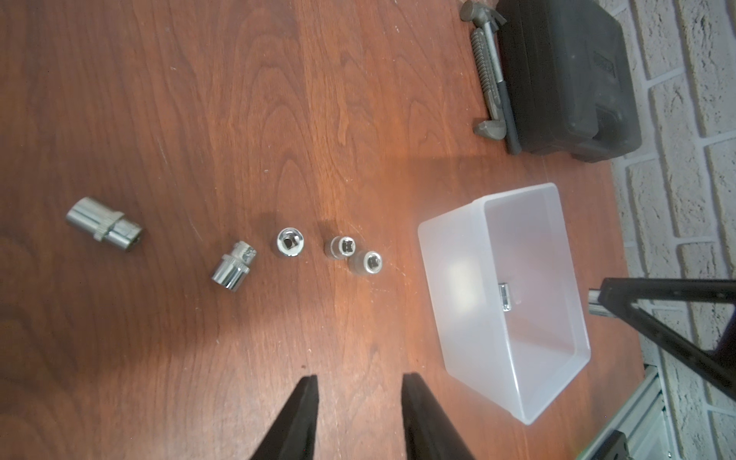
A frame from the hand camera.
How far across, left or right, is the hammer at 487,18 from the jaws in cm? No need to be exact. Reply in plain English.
15cm right.
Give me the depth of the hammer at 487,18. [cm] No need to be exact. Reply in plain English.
I'd estimate 30cm.
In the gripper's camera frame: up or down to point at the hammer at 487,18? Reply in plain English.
Shift up.
